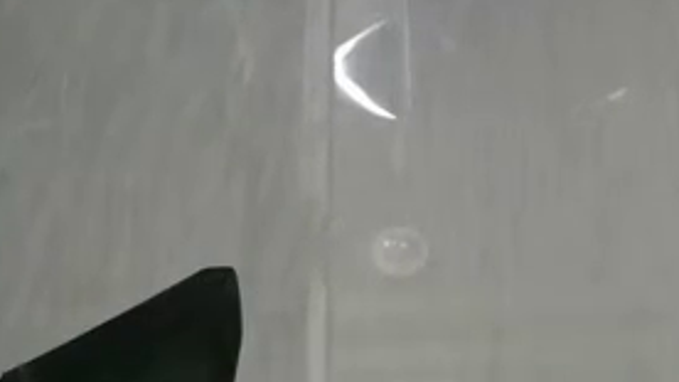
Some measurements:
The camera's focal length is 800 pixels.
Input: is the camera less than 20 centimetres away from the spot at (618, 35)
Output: no
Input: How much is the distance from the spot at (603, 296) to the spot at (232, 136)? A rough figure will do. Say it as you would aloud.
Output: twelve centimetres
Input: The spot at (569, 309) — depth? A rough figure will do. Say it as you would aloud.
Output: twenty-two centimetres
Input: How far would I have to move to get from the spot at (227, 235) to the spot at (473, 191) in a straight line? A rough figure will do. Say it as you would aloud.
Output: seven centimetres
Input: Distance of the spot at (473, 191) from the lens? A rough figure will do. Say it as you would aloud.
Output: twenty-four centimetres
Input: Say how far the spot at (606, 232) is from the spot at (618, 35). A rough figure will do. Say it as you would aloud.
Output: eight centimetres
